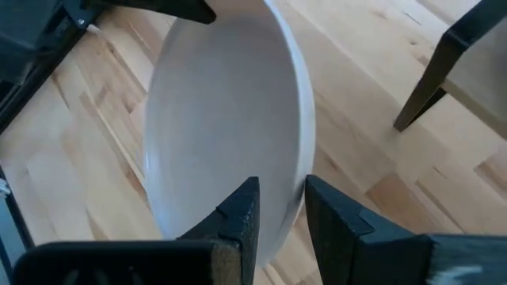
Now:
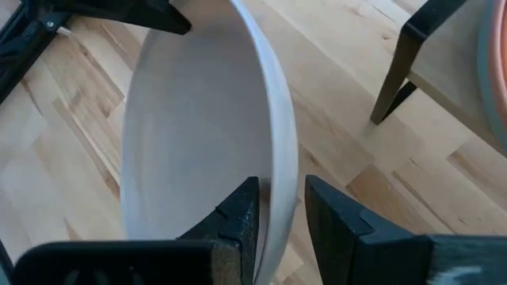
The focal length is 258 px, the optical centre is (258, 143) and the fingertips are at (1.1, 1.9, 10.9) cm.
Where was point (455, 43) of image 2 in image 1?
[495, 51]
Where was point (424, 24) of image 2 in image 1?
[467, 33]
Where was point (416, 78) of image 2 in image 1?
[451, 87]
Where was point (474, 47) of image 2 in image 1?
out of view
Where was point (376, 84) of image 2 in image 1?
[403, 90]
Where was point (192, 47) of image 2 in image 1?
[217, 37]
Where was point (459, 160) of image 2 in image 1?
[487, 171]
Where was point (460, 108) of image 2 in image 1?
[496, 118]
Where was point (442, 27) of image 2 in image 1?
[486, 36]
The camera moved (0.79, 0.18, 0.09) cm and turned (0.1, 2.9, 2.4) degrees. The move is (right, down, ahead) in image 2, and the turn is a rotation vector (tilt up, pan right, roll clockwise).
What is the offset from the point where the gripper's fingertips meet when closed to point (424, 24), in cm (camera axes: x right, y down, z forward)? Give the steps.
In image 1: (467, 33)
Lens distortion: small
Without the rotation = (467, 33) rotated by (-0.1, -2.9, -2.4) degrees = (442, 30)
Parallax in x = 442 − 424 = 18 px
Pixels from centre = 442 − 258 = 184 px
Depth = (focal length × move right − pixels from centre × move ahead) ÷ parallax = (258 × 0.79 − 184 × 0.09) ÷ 18 = (203.82 − 16.56) ÷ 18 = 187.26 ÷ 18 = 10.4 cm
Right of the camera = (x − centre x) × depth ÷ focal length = (424 − 258) × 10.4 ÷ 258 = 6.7 cm
Down from the camera = (y − centre y) × depth ÷ focal length = (24 − 143) × 10.4 ÷ 258 = -4.8 cm
From the fingertips = (right, down, depth) − fingertips = (6.7, -4.8, 10.4) − (1.1, 1.9, 10.9) = (5.6, -6.7, -0.5) cm
Between the fingers? no
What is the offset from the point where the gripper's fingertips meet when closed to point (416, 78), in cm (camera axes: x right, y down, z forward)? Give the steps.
In image 1: (451, 87)
Lens distortion: small, but the parallax is too slight for a reliable depth
Estimated depth ≈ 13.7 cm
Right of the camera = (x − centre x) × depth ÷ focal length = (416 − 258) × 13.7 ÷ 258 = 8.4 cm
Down from the camera = (y − centre y) × depth ÷ focal length = (78 − 143) × 13.7 ÷ 258 = -3.5 cm
From the fingertips = (right, down, depth) − fingertips = (8.4, -3.5, 13.7) − (1.1, 1.9, 10.9) = (7.3, -5.4, 2.8) cm
Between the fingers? no
